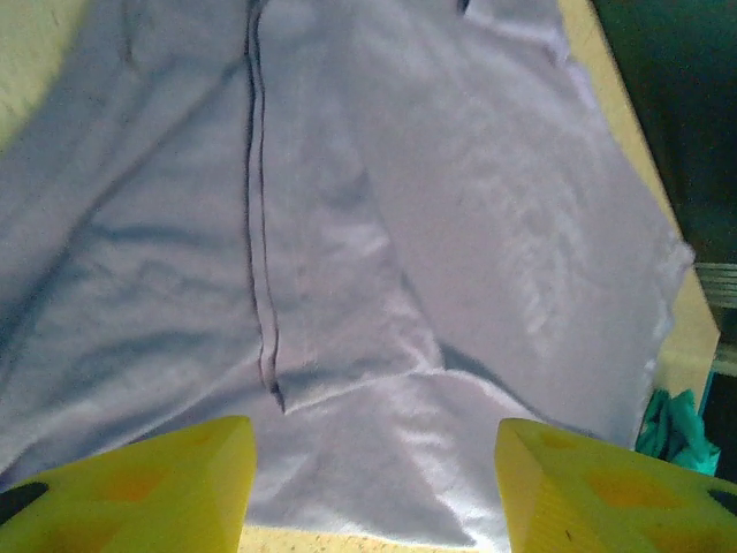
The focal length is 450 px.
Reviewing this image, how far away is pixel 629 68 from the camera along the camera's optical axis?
40.9 centimetres

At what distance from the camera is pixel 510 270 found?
1.099 ft

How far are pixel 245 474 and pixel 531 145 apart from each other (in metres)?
0.318

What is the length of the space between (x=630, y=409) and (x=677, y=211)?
0.809 ft

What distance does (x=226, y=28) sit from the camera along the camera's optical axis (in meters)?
0.185

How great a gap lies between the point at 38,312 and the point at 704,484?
18.8 cm

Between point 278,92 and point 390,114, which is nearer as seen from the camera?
point 278,92

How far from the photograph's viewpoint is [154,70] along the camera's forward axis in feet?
0.557

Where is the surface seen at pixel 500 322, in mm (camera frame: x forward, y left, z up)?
(333, -98, -34)

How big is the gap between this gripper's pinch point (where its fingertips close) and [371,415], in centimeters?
17.3

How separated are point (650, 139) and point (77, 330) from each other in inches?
20.88

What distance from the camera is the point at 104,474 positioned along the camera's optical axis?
2.69 inches

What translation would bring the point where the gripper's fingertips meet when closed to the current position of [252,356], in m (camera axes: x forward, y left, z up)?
(0.115, 0.055, -0.003)

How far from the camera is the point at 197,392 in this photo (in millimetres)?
193

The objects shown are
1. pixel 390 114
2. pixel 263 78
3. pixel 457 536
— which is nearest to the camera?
pixel 263 78

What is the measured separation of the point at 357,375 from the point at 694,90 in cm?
40.3

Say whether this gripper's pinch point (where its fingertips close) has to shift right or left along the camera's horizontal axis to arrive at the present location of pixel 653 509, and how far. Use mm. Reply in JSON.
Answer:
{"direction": "right", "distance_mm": 37}

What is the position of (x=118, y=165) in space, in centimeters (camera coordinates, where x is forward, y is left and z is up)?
(16.6, 9.3, 4.1)

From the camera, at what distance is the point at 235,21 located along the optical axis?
0.614ft

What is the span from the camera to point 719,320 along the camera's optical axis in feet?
2.338

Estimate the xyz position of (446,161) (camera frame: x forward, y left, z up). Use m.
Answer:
(0.278, -0.048, 0.071)

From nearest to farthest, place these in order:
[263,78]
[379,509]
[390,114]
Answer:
[263,78] → [390,114] → [379,509]

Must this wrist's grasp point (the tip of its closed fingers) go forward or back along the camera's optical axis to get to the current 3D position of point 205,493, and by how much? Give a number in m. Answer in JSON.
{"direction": "back", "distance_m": 0.024}

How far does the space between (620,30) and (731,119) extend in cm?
13.8

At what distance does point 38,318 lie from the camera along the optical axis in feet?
0.508

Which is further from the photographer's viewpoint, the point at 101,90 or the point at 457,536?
the point at 457,536

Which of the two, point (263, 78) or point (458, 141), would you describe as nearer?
point (263, 78)
